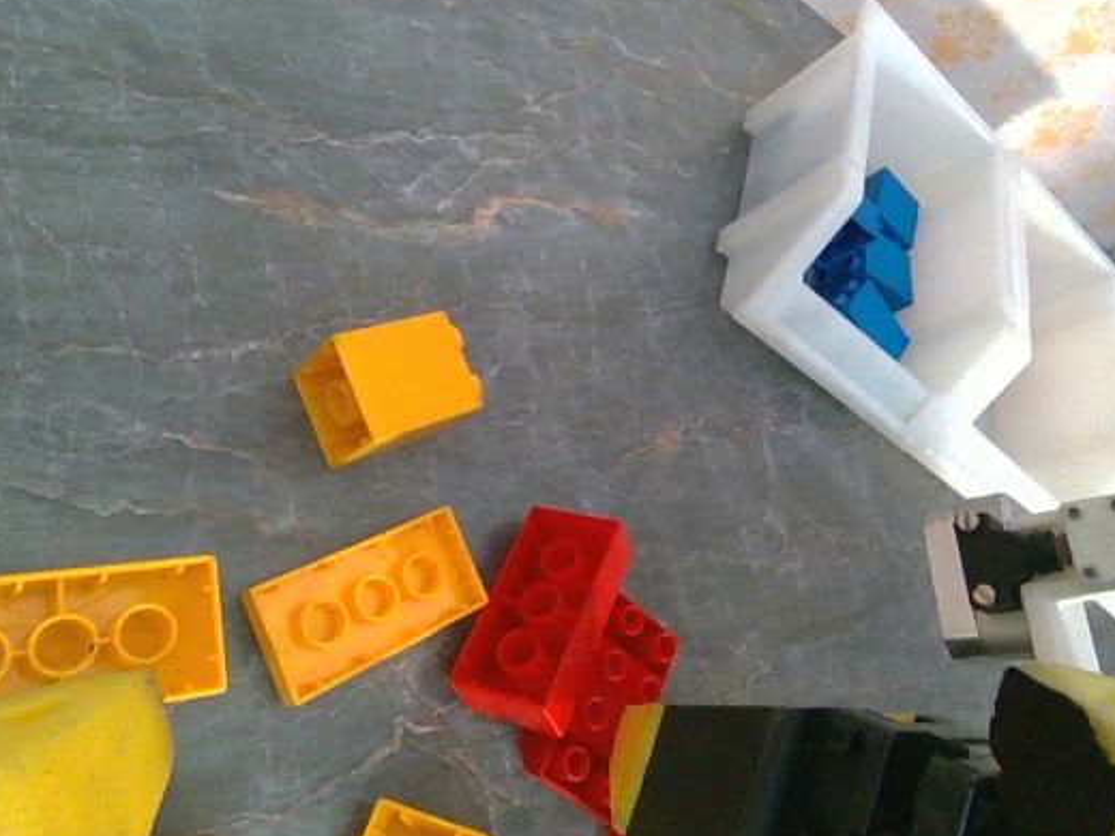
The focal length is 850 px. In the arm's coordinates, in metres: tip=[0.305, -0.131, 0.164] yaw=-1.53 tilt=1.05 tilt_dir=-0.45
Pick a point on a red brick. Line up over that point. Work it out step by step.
Red brick: pixel (554, 614)
Where the gripper would land: (187, 744)
Error right in the image ≈ 0.090 m
Error up in the image ≈ 0.036 m
Image right, in the arm's axes = (cos(yaw), sin(yaw)) = (cos(-1.53), sin(-1.53)) = (0.041, -0.999)
Image up, in the arm's axes = (-sin(yaw), cos(yaw)) = (0.999, 0.041)
Move = error right · image right + error up · image up = 0.090 · (0.041, -0.999) + 0.036 · (0.999, 0.041) = (0.040, -0.088) m
New position = tip + move = (0.305, -0.131) + (0.040, -0.088) = (0.345, -0.219) m
Length of the move = √(0.040² + (-0.088)²) = 0.097 m
Lined up to begin with (within 0.02 m)? 0.097 ≥ 0.02, so no
